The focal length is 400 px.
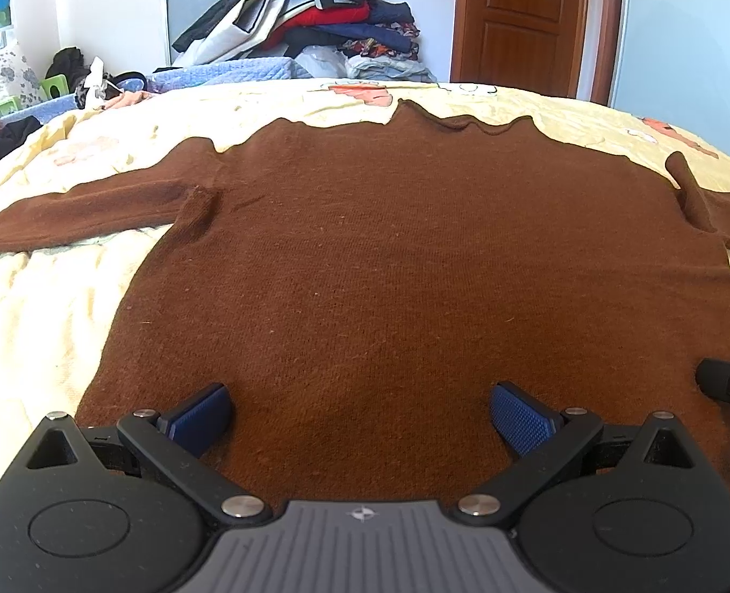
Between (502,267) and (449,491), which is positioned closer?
(449,491)

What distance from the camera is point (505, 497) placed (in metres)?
0.064

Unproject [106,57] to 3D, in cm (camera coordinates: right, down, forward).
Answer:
(-171.4, -158.8, 192.4)

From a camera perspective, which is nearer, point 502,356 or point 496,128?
point 502,356

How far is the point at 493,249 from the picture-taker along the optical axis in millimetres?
226

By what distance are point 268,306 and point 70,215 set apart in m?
0.208

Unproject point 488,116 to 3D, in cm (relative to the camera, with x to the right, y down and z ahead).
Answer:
(17.1, -24.6, 49.8)

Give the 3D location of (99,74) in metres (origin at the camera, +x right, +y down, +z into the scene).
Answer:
(-0.537, -0.449, 0.595)

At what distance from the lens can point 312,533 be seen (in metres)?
0.055

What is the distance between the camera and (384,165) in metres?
0.312

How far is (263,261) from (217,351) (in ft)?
0.211

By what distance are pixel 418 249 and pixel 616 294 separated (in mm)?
119

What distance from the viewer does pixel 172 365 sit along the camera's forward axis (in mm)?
152

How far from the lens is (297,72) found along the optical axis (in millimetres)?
869

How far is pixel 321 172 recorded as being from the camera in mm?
299

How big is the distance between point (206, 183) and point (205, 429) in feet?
0.694

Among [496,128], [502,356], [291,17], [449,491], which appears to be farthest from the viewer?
[291,17]

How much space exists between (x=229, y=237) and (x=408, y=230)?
10.6 centimetres

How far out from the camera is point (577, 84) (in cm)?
217.6

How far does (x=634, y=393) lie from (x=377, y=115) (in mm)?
434

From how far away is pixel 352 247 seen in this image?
0.221 meters

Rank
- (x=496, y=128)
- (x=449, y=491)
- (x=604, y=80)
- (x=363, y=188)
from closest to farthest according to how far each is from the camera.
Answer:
1. (x=449, y=491)
2. (x=363, y=188)
3. (x=496, y=128)
4. (x=604, y=80)

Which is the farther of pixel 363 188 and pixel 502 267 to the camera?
pixel 363 188
